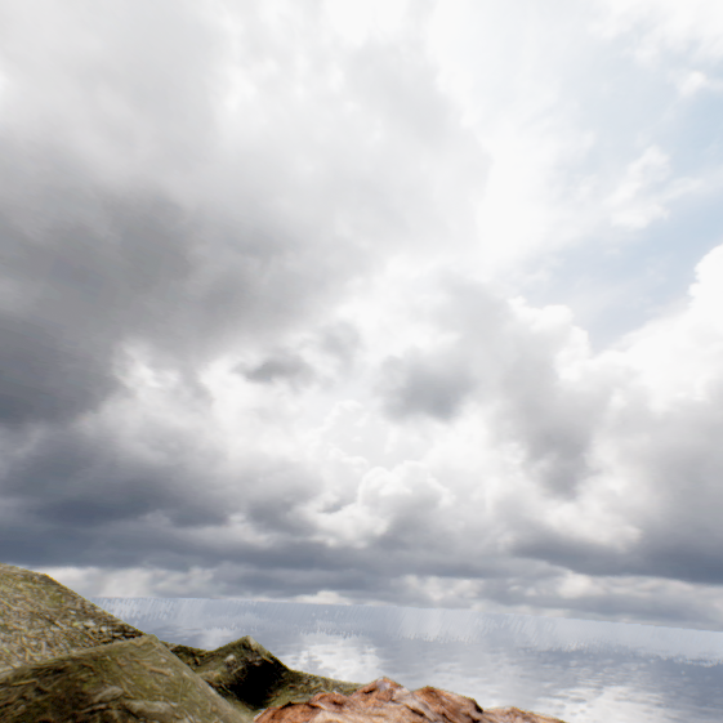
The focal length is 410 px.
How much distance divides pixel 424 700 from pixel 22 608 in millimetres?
40621

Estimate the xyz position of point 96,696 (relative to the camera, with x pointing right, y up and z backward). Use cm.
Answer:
(-1219, -1555, -1825)

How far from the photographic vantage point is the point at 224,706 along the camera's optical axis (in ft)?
75.1

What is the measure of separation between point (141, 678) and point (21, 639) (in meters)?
26.8

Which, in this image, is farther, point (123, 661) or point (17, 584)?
point (17, 584)

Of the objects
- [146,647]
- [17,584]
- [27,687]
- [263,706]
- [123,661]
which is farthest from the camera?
[17,584]

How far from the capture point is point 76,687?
18.5 metres

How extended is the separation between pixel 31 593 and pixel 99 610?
7.37 m

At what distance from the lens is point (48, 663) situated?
2084 centimetres

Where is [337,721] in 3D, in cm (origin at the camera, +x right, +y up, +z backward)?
(-144, -2152, -2341)

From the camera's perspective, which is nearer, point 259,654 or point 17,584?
point 259,654

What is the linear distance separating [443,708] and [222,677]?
766 inches

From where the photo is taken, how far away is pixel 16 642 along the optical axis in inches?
1410

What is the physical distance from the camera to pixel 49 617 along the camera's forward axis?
41483 mm

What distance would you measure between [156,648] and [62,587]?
3806 cm

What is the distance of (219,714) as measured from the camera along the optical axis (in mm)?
21085

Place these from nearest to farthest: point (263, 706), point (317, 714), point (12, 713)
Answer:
point (12, 713) < point (317, 714) < point (263, 706)

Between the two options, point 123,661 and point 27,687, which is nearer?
point 27,687

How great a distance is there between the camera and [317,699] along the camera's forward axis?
2798 centimetres

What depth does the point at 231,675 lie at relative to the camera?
1423 inches

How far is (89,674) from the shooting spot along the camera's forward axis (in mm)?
19269

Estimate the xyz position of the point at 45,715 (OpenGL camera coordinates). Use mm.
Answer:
(-13592, -15406, -17076)

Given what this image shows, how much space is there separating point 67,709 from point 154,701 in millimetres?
3597
